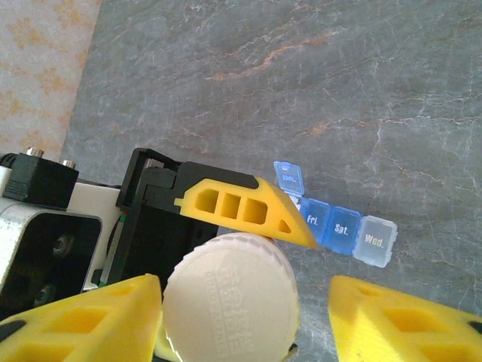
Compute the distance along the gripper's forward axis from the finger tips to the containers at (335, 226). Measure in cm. Roughly 16 cm.
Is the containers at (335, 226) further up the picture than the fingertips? Yes.
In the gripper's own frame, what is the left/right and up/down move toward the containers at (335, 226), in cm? Move the gripper 8 cm to the right and 9 cm down.
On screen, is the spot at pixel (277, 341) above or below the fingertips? The spot at pixel (277, 341) appears below the fingertips in the picture.
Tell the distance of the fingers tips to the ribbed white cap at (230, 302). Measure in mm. Roughly 10 mm.
